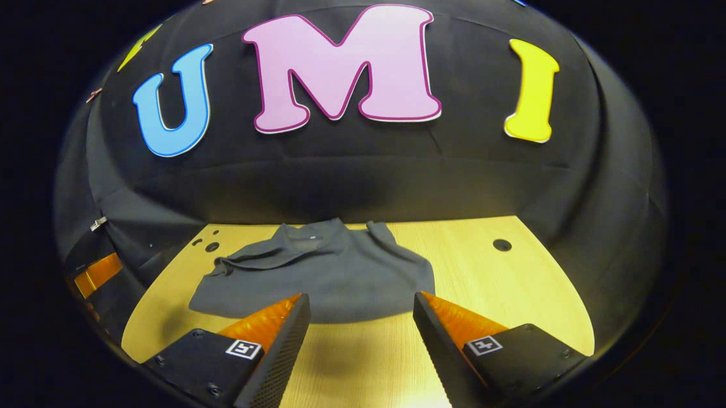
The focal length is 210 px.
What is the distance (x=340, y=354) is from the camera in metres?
0.239

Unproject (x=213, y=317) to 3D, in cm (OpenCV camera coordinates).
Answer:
(-30.5, 26.3, 27.7)

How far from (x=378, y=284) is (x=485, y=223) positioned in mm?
390

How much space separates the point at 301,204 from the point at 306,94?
1.049 ft

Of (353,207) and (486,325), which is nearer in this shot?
(486,325)

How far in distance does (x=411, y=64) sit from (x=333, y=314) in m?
0.516

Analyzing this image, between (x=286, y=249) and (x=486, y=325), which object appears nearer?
(x=486, y=325)

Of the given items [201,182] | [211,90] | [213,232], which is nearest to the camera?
[211,90]

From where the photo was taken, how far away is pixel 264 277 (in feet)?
1.324

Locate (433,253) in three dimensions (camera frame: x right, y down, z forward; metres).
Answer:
(0.169, 0.132, 0.456)

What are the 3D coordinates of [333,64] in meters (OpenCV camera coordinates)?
(-0.048, -0.274, 0.275)

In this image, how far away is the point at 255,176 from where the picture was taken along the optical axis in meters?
0.453

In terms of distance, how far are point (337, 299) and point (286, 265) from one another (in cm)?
16.9

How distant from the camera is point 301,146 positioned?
395 mm

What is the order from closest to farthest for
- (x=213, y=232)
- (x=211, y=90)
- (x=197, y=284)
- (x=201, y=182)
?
(x=211, y=90), (x=197, y=284), (x=201, y=182), (x=213, y=232)

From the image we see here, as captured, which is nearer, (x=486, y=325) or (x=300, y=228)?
(x=486, y=325)

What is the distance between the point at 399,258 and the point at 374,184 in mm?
198

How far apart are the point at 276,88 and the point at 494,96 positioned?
420mm

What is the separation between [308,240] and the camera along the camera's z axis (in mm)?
530

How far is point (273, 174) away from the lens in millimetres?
450

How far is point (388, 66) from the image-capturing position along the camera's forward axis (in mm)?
280

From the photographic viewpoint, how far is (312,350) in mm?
243

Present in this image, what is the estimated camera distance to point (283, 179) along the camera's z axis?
46.4 centimetres
